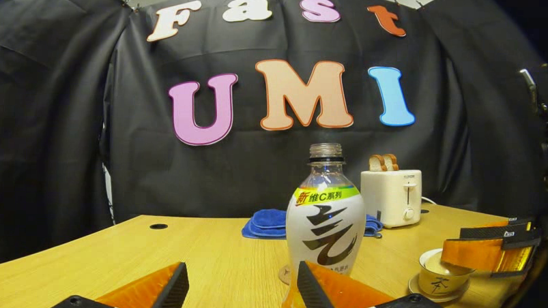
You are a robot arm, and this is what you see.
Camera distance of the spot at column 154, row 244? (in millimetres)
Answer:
Along the camera's viewing axis, the spot at column 154, row 244 is 399 millimetres out.
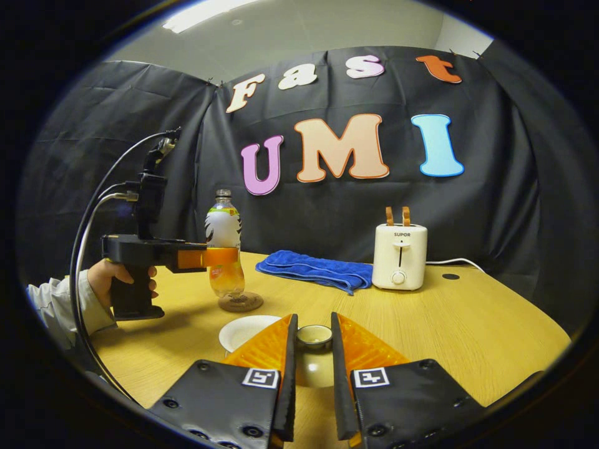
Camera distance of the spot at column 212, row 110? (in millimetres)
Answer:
Along the camera's viewing axis, the spot at column 212, row 110 is 1180 millimetres out.
